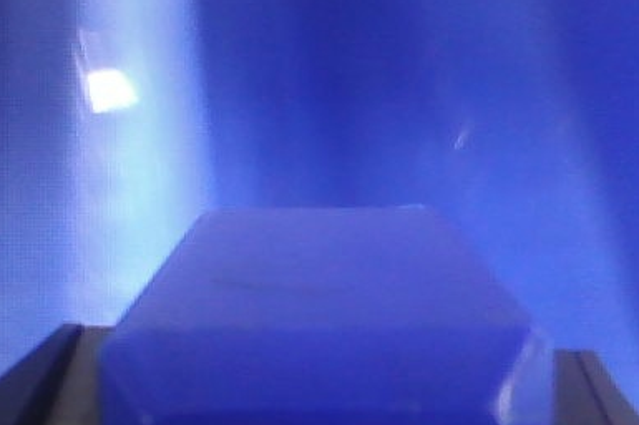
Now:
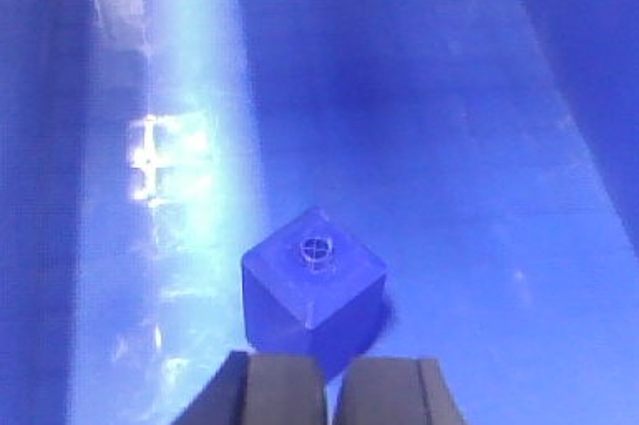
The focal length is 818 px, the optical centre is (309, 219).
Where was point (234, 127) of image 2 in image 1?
[178, 109]
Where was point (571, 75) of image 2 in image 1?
[594, 65]
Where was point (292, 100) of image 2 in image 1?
[252, 73]
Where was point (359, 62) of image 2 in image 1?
[336, 20]
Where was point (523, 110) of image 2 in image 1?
[531, 101]
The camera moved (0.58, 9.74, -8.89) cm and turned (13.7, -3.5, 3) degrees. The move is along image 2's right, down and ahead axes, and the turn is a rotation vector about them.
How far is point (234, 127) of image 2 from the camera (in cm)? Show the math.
Same point in image 1: (178, 109)
Lens distortion: small
With the camera's turn undone = (178, 109) rotated by (-13.7, 3.5, -3) degrees = (229, 311)
Disparity in y = 311 − 127 = 184 px
Pixels from centre = 311 − 219 = 92 px
Depth = (focal length × move down − pixels from centre × move ahead) / disparity = (818 × 9.74 − 92 × (-8.89)) / 184 = (7967.32 − (-817.88)) / 184 = 8785.2 / 184 = 47.7 cm
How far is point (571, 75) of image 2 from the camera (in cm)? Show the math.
Same point in image 1: (594, 65)
Lens distortion: small
With the camera's turn undone = (594, 65) rotated by (-13.7, 3.5, -3) degrees = (642, 245)
Disparity in y = 245 − 75 = 170 px
Pixels from centre = 245 − 219 = 26 px
Depth = (focal length × move down − pixels from centre × move ahead) / disparity = (818 × 9.74 − 26 × (-8.89)) / 170 = (7967.32 − (-231.14)) / 170 = 8198.46 / 170 = 48.2 cm
